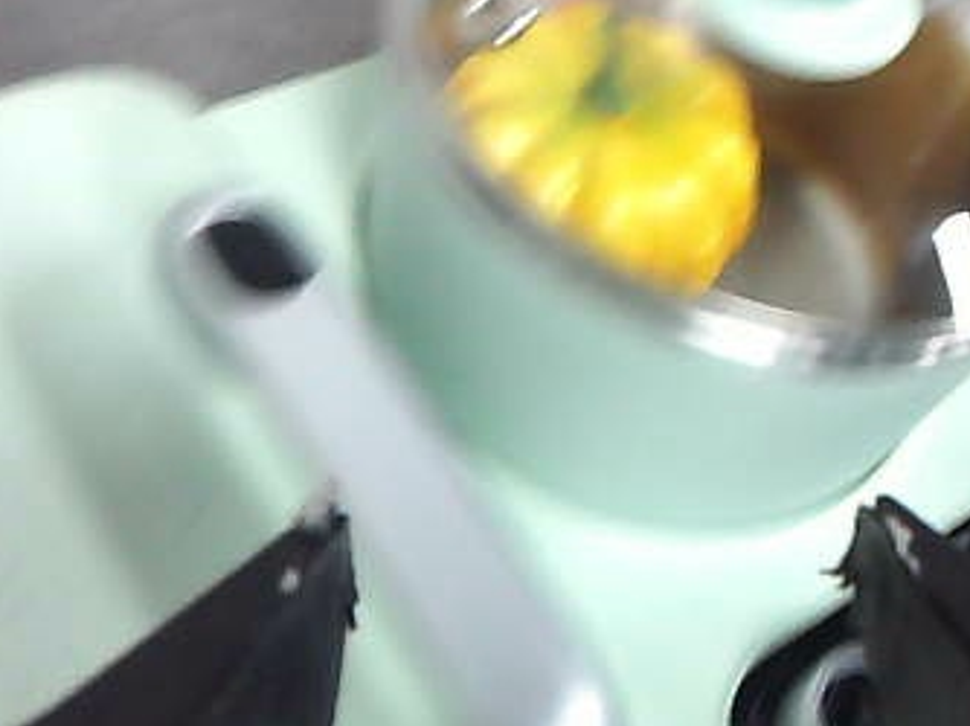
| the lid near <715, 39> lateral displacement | 0.02 metres to the right. |
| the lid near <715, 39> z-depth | 0.26 metres. |
